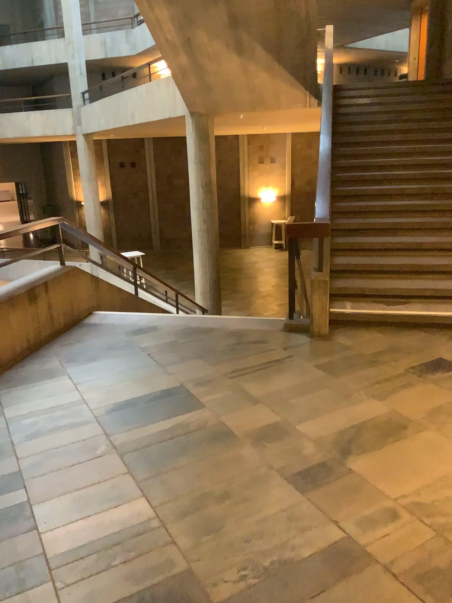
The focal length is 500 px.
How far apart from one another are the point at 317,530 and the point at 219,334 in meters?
2.35

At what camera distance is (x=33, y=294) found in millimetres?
3973

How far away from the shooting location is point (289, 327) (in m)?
4.36

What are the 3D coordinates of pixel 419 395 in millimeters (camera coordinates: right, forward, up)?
(1176, 3033, -611)

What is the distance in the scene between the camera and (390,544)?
1913mm

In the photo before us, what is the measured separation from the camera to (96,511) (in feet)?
7.02

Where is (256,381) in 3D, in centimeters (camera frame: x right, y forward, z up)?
(21, 332, -58)

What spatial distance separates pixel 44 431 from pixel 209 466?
99cm

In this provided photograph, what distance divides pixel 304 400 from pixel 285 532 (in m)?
1.12

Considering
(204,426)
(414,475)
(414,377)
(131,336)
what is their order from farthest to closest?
(131,336), (414,377), (204,426), (414,475)

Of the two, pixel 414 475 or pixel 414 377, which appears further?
pixel 414 377

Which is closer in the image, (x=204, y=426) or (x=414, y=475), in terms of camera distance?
(x=414, y=475)

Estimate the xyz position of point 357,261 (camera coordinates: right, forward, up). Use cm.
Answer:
(131, 495, 33)

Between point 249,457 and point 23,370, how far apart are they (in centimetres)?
192

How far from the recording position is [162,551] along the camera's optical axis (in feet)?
6.30

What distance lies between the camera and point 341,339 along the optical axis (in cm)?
399

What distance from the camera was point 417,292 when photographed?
4.47 metres

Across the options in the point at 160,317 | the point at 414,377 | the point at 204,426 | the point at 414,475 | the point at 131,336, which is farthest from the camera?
the point at 160,317

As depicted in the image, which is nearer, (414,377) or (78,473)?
(78,473)

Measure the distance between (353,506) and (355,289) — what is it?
278 cm

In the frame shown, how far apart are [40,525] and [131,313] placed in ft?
9.39

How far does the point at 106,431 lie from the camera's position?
109 inches

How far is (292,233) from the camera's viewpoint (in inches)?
153
